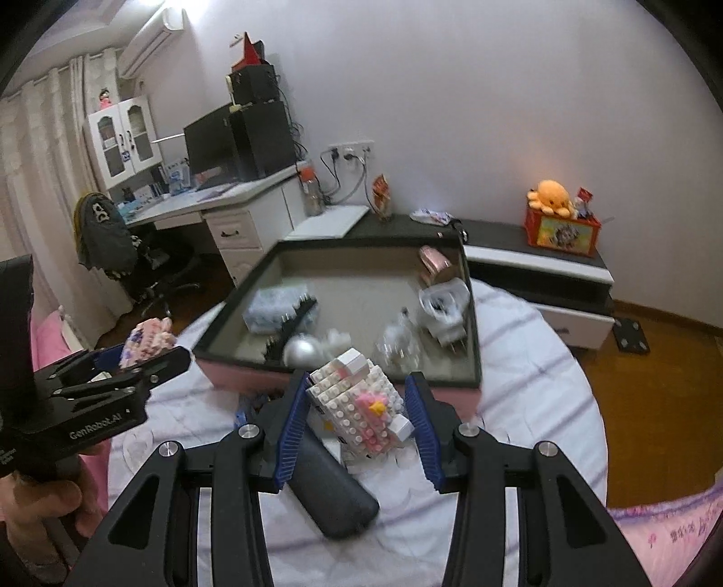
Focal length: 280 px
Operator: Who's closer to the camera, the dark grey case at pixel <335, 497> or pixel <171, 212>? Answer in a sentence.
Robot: Of the dark grey case at pixel <335, 497> and pixel <171, 212>, the camera is closer to the dark grey case at pixel <335, 497>.
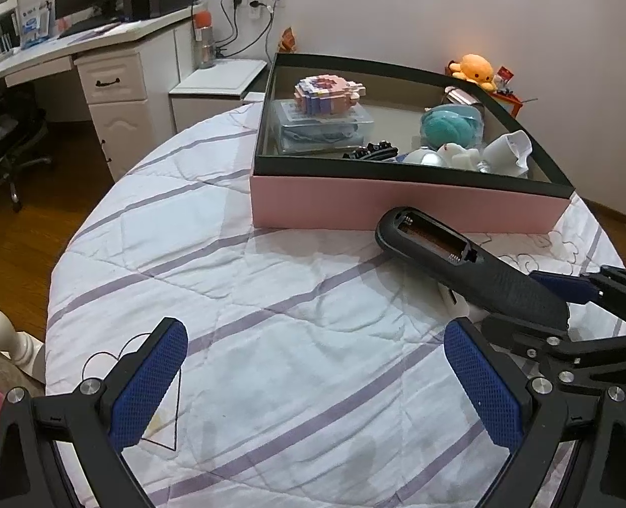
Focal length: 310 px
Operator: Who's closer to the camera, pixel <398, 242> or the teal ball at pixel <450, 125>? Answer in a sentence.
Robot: Of pixel <398, 242> and the teal ball at pixel <450, 125>, the camera is closer to pixel <398, 242>.
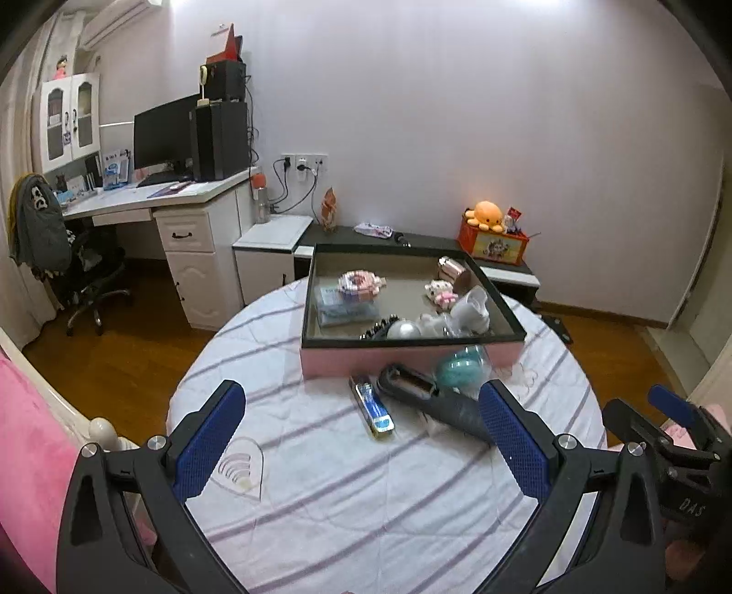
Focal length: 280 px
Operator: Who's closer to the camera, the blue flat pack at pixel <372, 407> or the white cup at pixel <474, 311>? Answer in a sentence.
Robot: Of the blue flat pack at pixel <372, 407> and the white cup at pixel <474, 311>, the camera is closer to the blue flat pack.
